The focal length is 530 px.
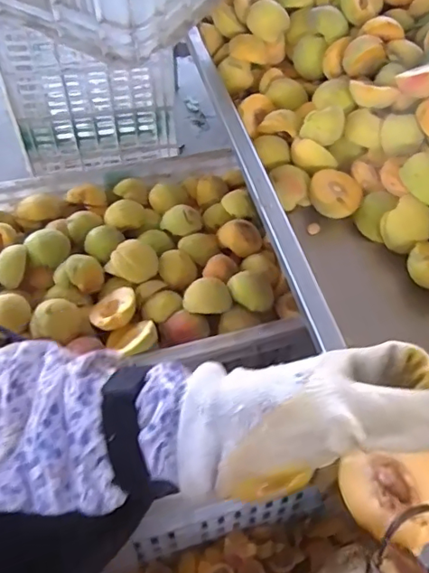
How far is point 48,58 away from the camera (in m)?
0.793

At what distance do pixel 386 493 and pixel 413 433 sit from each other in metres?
0.041

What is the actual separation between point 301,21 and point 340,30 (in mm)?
60

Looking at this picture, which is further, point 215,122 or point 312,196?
point 215,122

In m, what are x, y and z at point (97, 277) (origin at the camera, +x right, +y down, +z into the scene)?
(-0.154, -0.017, 0.722)

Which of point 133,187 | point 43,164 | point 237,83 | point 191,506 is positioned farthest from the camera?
point 43,164

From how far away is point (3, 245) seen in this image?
762 mm

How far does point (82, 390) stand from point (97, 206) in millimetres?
560

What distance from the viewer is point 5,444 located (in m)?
0.295

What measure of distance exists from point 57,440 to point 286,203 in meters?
0.381

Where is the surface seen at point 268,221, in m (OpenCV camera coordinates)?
(0.057, -0.069, 0.544)

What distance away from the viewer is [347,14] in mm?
660

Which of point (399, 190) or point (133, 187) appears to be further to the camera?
point (133, 187)

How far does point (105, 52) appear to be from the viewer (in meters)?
0.651

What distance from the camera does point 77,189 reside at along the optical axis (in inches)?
31.87

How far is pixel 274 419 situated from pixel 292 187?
0.385 m

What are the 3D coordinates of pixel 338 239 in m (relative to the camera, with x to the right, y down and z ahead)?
(0.141, -0.056, 0.596)

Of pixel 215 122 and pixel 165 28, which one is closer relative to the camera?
pixel 165 28

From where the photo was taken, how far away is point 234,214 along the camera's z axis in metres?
0.776

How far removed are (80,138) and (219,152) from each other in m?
0.245

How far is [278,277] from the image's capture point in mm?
732

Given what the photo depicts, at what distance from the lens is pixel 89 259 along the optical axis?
72.2 centimetres

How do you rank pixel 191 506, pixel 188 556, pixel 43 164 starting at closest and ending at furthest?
pixel 191 506
pixel 188 556
pixel 43 164
